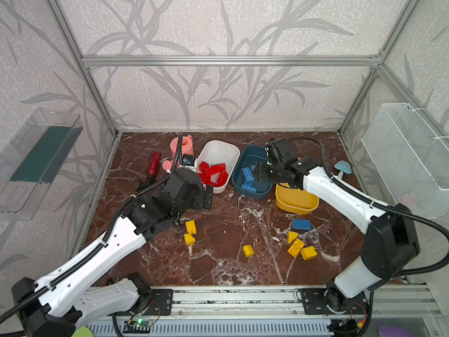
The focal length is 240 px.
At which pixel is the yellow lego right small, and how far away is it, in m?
(292, 235), 0.864 m
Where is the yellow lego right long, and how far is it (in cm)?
(297, 245), 85.5 cm
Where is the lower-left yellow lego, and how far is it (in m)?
(189, 240), 0.854 m
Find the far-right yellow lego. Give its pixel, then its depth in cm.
(308, 252), 83.0 cm
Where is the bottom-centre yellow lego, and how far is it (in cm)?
(248, 251), 82.8 cm
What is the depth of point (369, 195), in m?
1.05
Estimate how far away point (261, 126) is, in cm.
126.1
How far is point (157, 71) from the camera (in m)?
1.02
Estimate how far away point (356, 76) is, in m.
1.04
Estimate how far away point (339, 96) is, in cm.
112.6
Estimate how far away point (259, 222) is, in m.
0.93
